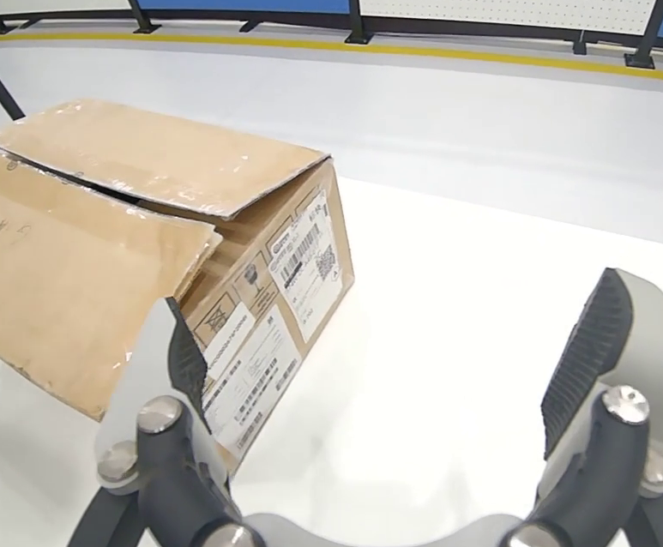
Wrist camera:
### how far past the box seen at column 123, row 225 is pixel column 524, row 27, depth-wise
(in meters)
1.626

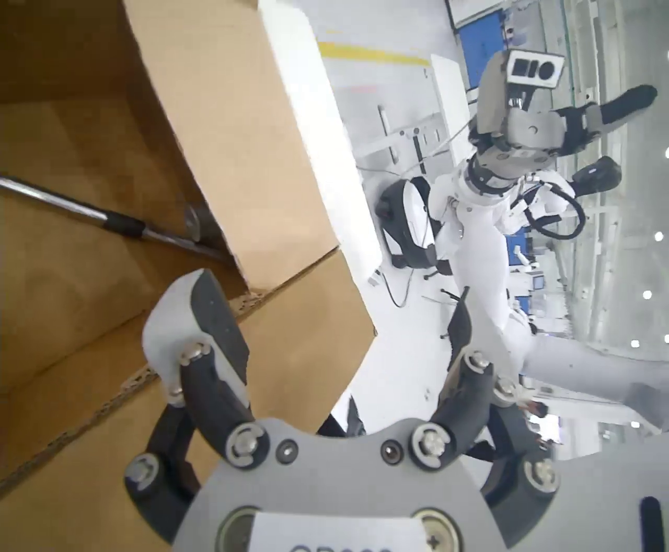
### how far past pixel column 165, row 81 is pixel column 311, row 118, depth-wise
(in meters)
0.337

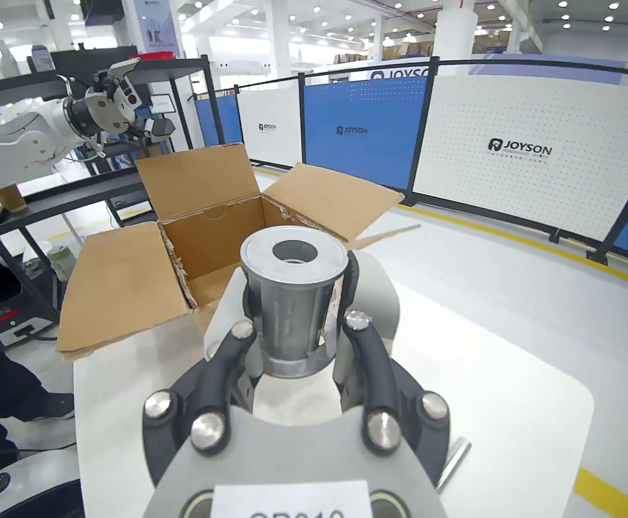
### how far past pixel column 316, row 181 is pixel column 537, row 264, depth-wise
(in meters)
0.963

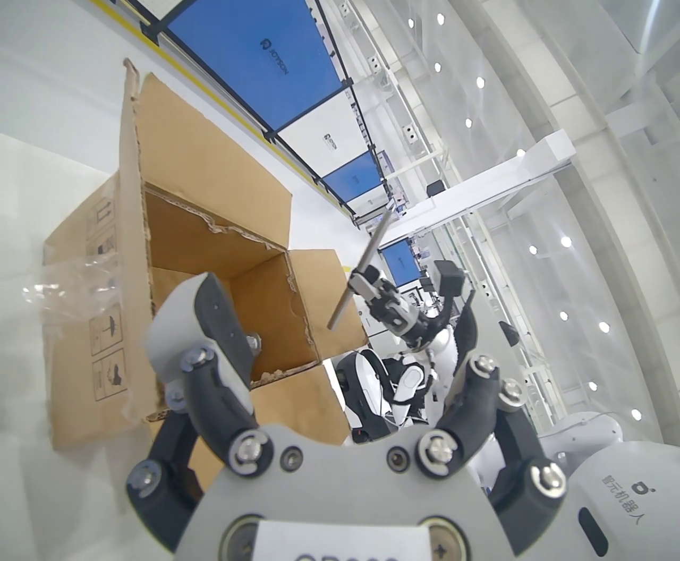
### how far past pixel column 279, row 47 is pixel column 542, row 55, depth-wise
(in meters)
3.560

